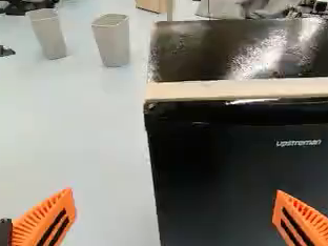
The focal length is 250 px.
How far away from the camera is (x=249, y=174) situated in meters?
0.43

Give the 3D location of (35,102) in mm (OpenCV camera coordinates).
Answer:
(-942, -145, 1918)

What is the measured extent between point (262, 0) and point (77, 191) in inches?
142.78

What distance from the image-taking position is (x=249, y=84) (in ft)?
1.32

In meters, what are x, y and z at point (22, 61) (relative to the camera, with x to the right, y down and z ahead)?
(-1.355, -0.585, 2.541)

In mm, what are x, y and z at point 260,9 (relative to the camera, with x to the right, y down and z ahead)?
(1321, -1549, 3464)

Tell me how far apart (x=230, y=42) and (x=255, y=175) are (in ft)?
0.95

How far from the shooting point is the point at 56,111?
1.80 meters

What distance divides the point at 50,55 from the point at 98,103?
1022 mm

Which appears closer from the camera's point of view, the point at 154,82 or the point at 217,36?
the point at 154,82

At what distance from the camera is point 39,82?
2173 millimetres

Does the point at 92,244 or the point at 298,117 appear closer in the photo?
the point at 298,117

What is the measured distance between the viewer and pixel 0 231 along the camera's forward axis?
0.12 m

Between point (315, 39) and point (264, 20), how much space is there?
6.09 inches

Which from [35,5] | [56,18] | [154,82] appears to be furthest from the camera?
[35,5]

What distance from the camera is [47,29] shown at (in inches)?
92.98

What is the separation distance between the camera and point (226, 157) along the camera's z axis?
0.41 meters

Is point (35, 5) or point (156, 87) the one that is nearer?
point (156, 87)

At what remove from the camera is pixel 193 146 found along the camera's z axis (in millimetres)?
393

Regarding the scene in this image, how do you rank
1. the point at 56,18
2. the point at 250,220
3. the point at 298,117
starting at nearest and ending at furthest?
the point at 298,117
the point at 250,220
the point at 56,18

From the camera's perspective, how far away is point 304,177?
0.43 metres

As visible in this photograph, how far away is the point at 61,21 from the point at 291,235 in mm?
4012

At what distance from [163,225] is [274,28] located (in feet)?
1.75
